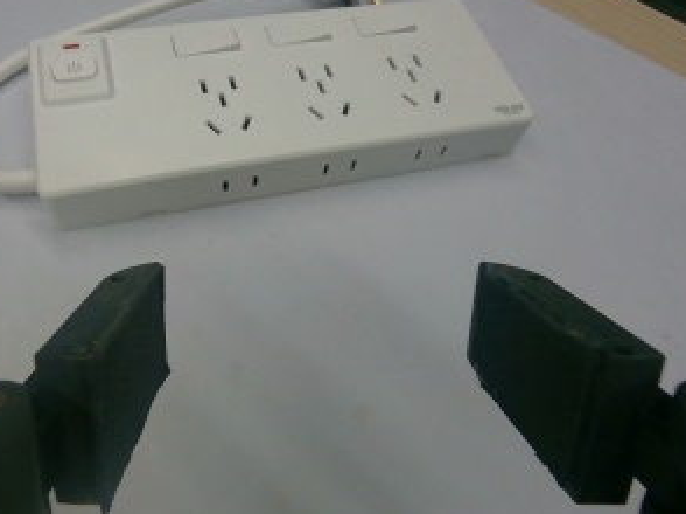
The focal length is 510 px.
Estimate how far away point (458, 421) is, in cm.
18.4
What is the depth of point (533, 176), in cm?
24.2
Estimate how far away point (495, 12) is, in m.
0.300
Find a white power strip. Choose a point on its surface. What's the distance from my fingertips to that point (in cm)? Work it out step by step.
Where the fingertips would meet: pixel (311, 305), depth ≈ 11.2 cm
White power strip: pixel (213, 113), depth ≈ 21.4 cm
Forward = object depth - fingertip depth = 21.4 - 11.2 = 10.2 cm
Right of the fingertips ≈ -3.3 cm
Down from the fingertips ≈ -7.3 cm
Distance = √(forward² + right² + down²) = √(10.2² + (-3.3)² + (-7.3)²) = 13.0 cm
